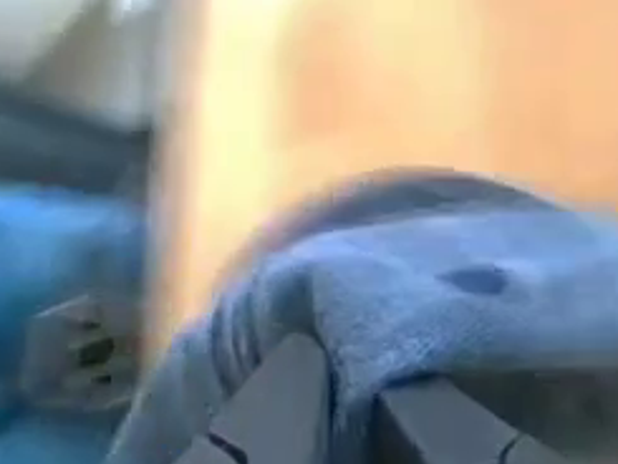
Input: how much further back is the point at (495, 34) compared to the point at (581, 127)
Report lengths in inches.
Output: Roughly 1.4 inches.
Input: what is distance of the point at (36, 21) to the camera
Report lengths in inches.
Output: Roughly 125.9 inches.
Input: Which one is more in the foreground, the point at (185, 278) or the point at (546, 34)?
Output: The point at (546, 34).
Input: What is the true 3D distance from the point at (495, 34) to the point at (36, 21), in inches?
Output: Roughly 127.6 inches.
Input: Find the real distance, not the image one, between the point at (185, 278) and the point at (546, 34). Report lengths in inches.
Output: Roughly 8.4 inches.
